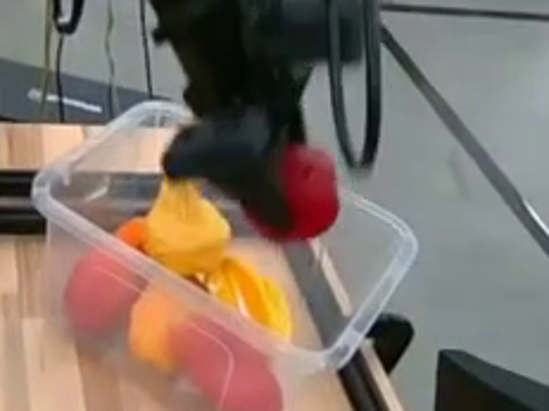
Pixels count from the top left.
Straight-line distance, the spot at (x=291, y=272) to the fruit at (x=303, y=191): 31 cm.
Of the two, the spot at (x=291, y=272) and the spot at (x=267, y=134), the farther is the spot at (x=291, y=272).
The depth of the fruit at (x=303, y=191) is 49 cm.
